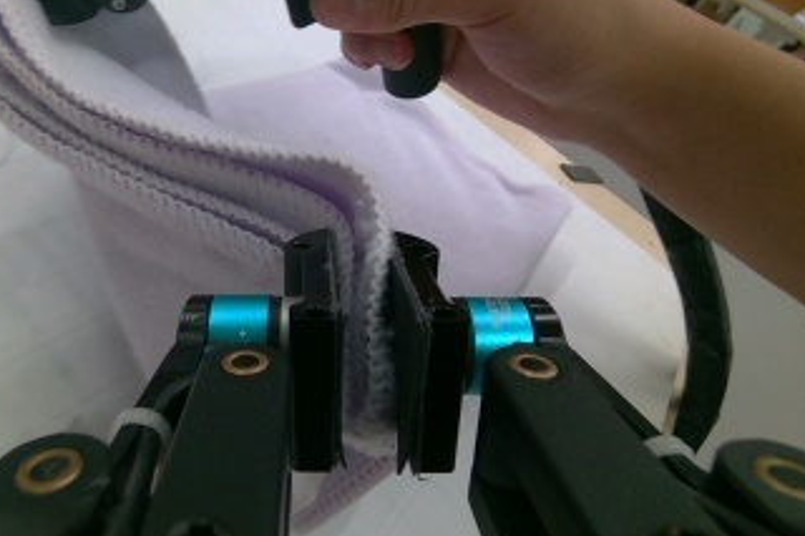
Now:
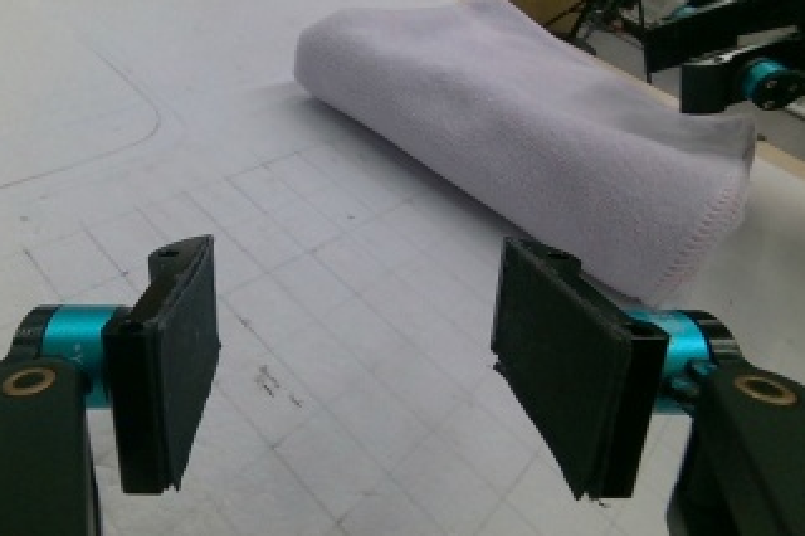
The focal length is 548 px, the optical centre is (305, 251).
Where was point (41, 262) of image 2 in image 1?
out of view
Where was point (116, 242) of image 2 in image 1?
out of view
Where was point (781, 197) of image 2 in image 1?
[593, 247]
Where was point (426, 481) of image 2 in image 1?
hidden
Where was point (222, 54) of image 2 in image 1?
hidden
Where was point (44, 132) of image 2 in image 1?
out of view
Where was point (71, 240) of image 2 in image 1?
out of view
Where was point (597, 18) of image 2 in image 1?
hidden
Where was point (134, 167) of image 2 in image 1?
out of view
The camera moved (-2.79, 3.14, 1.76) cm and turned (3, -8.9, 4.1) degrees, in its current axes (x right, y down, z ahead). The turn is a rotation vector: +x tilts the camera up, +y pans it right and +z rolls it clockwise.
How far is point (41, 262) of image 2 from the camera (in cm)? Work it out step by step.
Same point in image 1: out of view, so can't triangulate
Estimated depth ≈ 16.5 cm
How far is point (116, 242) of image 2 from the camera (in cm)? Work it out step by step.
Same point in image 1: out of view, so can't triangulate
Estimated depth ≈ 17.8 cm
